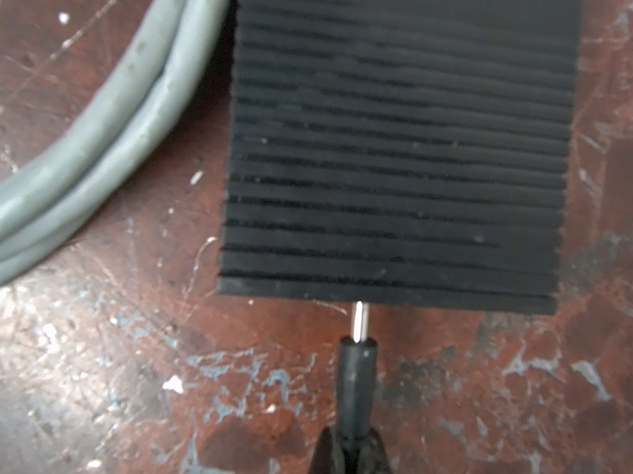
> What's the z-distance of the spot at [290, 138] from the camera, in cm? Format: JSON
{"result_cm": 7.2}
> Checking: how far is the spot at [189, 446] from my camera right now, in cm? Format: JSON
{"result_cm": 10.3}
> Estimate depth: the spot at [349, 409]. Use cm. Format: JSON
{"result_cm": 8.5}
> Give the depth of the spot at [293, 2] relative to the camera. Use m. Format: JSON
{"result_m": 0.071}
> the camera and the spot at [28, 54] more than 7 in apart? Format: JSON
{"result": false}
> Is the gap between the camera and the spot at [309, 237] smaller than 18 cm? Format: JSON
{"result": true}
